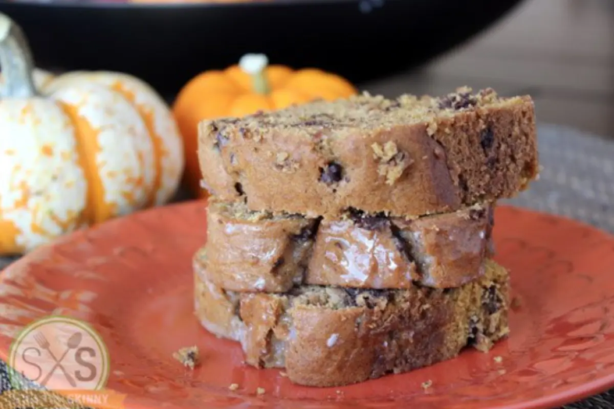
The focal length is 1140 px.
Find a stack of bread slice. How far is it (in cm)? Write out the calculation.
Location: (360, 230)
Opposite edges: (196, 301), (537, 154)
Span in the image = √((537 - 196)² + (301 - 154)²) = 371 px
Actual span ≈ 10.8 cm
Depth = focal length × actual span / span in the image = 1140 × 10.8 / 371 = 33.2 cm
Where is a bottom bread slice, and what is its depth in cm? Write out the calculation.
Location: (356, 326)
Opposite edges: (209, 331), (506, 321)
Span in the image = √((506 - 209)² + (331 - 321)²) = 297 px
Actual span ≈ 8.7 cm
Depth = focal length × actual span / span in the image = 1140 × 8.7 / 297 = 33.4 cm
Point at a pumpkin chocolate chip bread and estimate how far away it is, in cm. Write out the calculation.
Location: (372, 154)
Opposite edges: (200, 164), (534, 144)
Span in the image = √((534 - 200)² + (164 - 144)²) = 335 px
Actual span ≈ 9.7 cm
Depth = focal length × actual span / span in the image = 1140 × 9.7 / 335 = 33.0 cm
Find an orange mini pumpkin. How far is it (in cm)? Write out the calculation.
Location: (246, 98)
Opposite edges: (178, 123), (338, 76)
Span in the image = √((338 - 178)² + (123 - 76)²) = 167 px
Actual span ≈ 7.7 cm
Depth = focal length × actual span / span in the image = 1140 × 7.7 / 167 = 52.6 cm
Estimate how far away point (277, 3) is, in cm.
53.4
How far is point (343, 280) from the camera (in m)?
0.329
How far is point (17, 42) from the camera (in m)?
0.439
